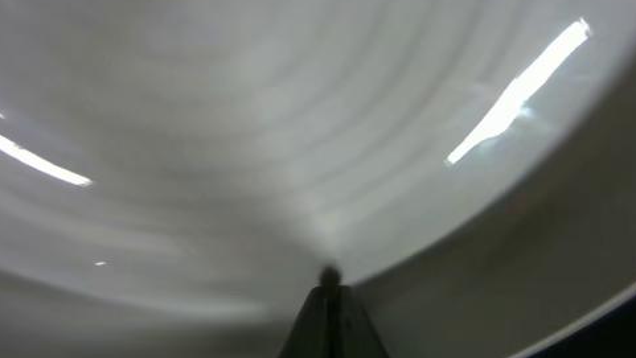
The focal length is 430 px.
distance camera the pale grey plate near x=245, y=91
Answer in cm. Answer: The pale grey plate near x=245, y=91 is at a depth of 8.0cm.
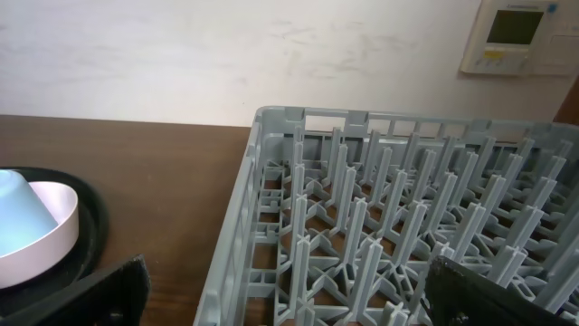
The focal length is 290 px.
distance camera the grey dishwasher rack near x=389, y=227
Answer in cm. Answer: The grey dishwasher rack near x=389, y=227 is at a depth of 33.9cm.
